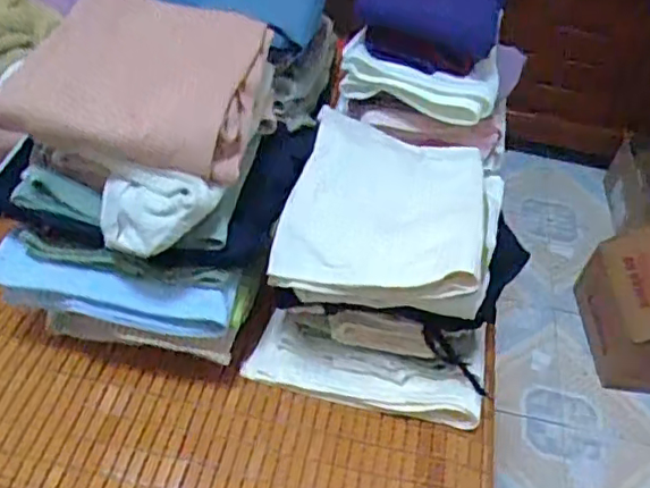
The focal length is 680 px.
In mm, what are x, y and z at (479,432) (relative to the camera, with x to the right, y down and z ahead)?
(165, 202, 724)

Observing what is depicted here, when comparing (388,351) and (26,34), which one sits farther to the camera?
(26,34)

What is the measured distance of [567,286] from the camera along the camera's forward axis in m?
1.627

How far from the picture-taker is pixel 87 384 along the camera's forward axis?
2.360 feet

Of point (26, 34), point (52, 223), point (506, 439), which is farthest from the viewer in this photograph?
point (506, 439)

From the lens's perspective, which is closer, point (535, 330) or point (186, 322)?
point (186, 322)

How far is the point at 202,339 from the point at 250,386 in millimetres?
94

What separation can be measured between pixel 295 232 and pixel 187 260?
0.110 m

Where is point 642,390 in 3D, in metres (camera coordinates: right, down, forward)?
(0.658, 0.304, 1.402)

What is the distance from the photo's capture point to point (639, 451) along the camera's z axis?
1333 millimetres

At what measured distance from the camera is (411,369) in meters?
0.735

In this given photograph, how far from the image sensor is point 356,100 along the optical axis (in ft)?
3.008

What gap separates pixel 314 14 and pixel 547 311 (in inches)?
34.28

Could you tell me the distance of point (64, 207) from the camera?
65.6 cm

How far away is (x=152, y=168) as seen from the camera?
2.076ft

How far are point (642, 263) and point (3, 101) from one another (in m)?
1.254

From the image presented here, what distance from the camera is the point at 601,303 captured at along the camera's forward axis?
138.6 centimetres

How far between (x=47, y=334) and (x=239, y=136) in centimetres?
32.3

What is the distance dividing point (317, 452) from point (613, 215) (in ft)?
4.764

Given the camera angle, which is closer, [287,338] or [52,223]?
[52,223]

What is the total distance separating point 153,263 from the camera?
673 mm

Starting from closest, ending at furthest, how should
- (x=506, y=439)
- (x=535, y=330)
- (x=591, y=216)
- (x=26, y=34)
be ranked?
(x=26, y=34)
(x=506, y=439)
(x=535, y=330)
(x=591, y=216)

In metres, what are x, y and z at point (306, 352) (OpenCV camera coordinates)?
(-0.020, 0.121, 0.755)
